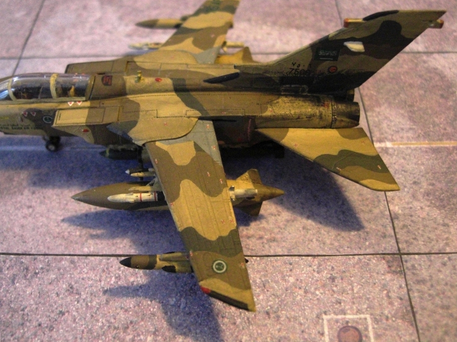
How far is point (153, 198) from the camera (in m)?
0.222
